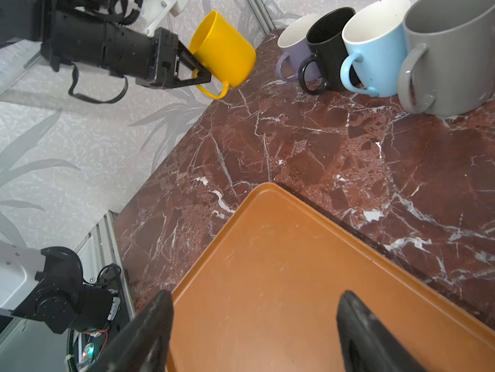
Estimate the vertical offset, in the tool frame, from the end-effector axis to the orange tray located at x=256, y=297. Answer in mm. 195 down
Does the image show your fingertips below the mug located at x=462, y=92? yes
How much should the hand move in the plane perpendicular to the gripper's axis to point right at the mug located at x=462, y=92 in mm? 240 right, 31 up
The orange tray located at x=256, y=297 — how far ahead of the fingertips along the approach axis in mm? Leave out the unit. 142
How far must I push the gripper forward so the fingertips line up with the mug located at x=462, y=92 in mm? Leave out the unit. 211
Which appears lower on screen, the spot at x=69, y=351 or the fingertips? the spot at x=69, y=351
